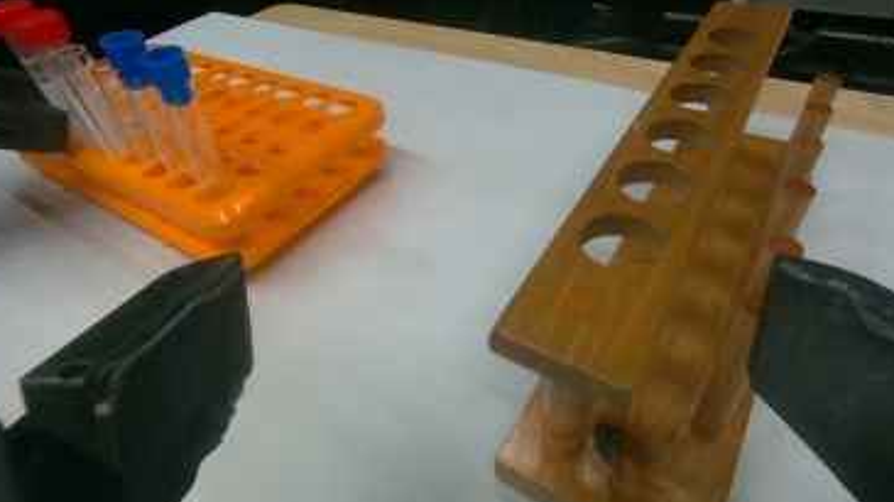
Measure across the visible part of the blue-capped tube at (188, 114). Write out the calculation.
True size ≈ 5.6 cm
Edges: (157, 47), (215, 174)
Size in the image = √((215 - 157)² + (174 - 47)²) = 140 px
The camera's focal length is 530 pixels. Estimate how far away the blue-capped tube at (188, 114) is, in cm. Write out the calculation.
Distance from the camera = focal length · true size / size in the image = 530 · 5.6 / 140 = 21.2 cm
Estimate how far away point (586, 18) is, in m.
2.036
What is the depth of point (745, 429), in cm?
17.5
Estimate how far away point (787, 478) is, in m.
0.176
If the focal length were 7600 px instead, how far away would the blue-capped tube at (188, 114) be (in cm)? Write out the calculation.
Distance from the camera = focal length · true size / size in the image = 7600 · 5.6 / 140 = 304.0 cm
